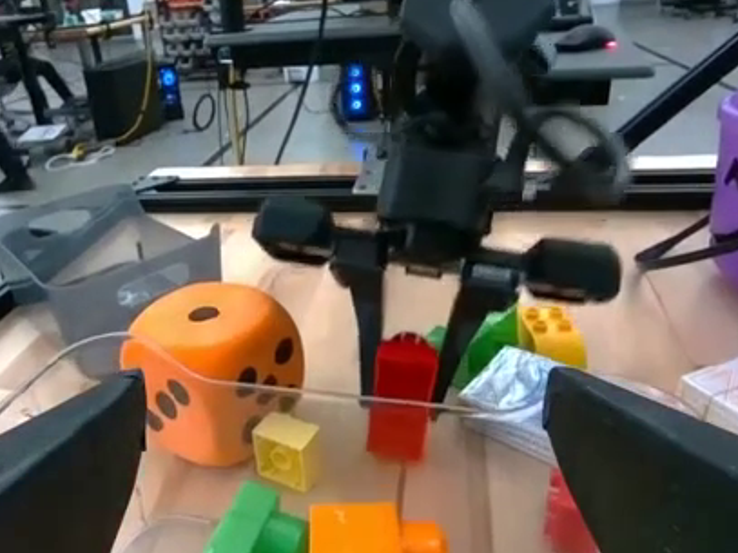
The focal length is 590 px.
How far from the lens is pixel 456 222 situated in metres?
0.30

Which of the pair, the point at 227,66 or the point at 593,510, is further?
the point at 227,66

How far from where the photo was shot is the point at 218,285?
350 millimetres

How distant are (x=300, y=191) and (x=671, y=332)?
412 millimetres

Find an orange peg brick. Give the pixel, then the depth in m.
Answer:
[367,552], 0.236 m

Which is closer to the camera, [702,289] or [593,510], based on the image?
[593,510]

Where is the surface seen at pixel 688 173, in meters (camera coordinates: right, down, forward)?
(0.332, -0.108, 0.665)

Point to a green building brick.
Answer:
(240, 548)

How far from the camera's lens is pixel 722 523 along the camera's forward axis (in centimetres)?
7.3

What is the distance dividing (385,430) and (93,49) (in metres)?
4.85

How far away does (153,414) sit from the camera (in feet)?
1.06

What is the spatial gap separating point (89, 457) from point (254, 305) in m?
0.25

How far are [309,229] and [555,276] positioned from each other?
124 mm

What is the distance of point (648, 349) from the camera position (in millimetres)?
422

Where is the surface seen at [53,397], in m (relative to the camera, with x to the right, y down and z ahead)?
(-0.220, 0.085, 0.384)

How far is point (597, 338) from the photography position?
17.12 inches

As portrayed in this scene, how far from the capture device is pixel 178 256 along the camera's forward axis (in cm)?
42.2

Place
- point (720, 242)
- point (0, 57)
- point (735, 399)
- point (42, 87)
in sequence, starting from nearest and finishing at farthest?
point (735, 399), point (720, 242), point (0, 57), point (42, 87)

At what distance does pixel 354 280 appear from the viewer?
309mm
